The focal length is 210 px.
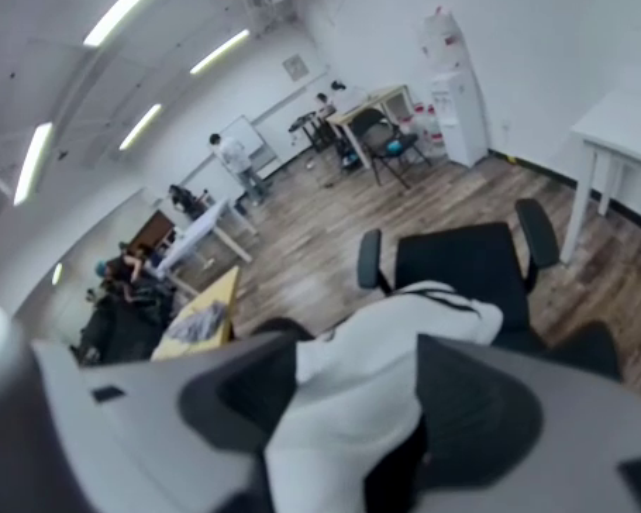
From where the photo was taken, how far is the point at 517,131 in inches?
39.58

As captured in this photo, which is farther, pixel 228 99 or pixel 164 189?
pixel 164 189

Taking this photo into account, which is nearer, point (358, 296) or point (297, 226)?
point (358, 296)

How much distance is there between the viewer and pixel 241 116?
4.491 meters

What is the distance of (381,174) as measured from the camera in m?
2.426

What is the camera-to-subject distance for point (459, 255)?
2.333ft

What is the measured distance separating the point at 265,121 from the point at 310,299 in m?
4.975

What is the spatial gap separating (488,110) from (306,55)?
4889 mm

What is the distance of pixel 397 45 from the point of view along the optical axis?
1569mm

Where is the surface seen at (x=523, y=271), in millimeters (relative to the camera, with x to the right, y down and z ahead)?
(1108, 115, 862)

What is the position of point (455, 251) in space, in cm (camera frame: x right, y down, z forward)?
(53.0, -1.0, 73.3)

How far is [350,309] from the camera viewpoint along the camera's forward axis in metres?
1.490

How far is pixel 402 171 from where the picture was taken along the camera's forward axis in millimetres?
2183

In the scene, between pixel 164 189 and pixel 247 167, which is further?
pixel 164 189

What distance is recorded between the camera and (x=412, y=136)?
1.716m

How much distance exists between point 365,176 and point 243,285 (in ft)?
6.848

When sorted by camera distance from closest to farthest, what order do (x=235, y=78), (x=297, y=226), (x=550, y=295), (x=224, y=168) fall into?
(x=550, y=295) → (x=297, y=226) → (x=235, y=78) → (x=224, y=168)

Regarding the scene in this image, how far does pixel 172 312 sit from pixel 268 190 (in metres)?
3.347

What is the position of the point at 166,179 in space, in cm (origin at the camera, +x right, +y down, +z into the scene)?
(-443.4, -203.2, 529.7)

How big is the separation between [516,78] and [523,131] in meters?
0.416

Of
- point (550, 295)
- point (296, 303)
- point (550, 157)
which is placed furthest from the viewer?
point (296, 303)

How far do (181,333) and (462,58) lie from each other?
8.234 ft

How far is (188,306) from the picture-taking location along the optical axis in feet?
3.989
